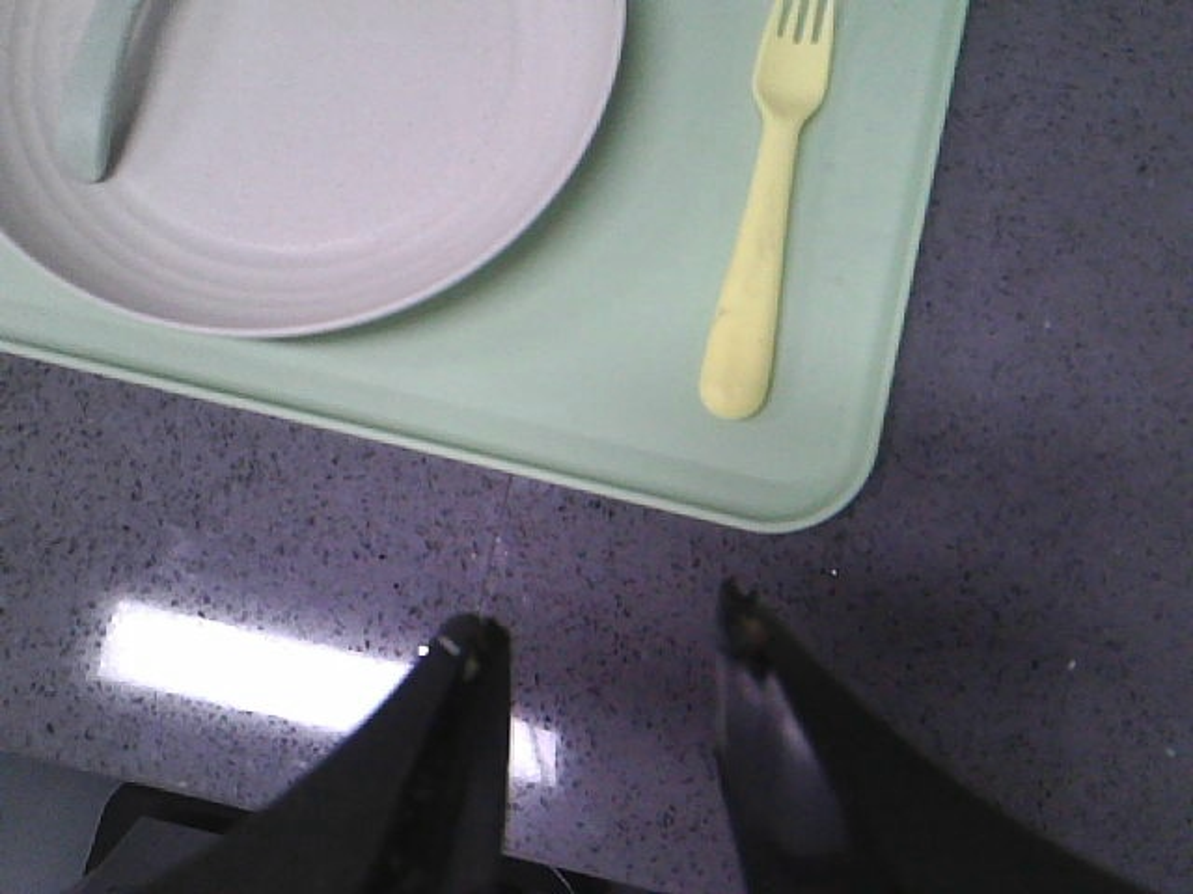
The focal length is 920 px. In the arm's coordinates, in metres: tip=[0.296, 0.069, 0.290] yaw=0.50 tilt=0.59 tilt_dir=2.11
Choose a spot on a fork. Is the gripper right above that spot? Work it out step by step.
Fork: at (767, 224)
Where the gripper would land: (627, 654)
Offset right in the picture ≈ 0.050 m
Offset up in the picture ≈ 0.140 m
Picture right, in the arm's axes = (cos(yaw), sin(yaw)) = (cos(0.50), sin(0.50)) = (0.878, 0.479)
Picture up, in the arm's axes = (-sin(yaw), cos(yaw)) = (-0.479, 0.878)
Move = offset right · picture right + offset up · picture up = 0.050 · (0.878, 0.479) + 0.140 · (-0.479, 0.878) = (-0.023, 0.147) m
New position = tip + move = (0.296, 0.069) + (-0.023, 0.147) = (0.273, 0.216) m
Distance to move = √((-0.023)² + 0.147²) = 0.149 m
Lined up (within 0.02 m)? 0.149 ≥ 0.02, so no
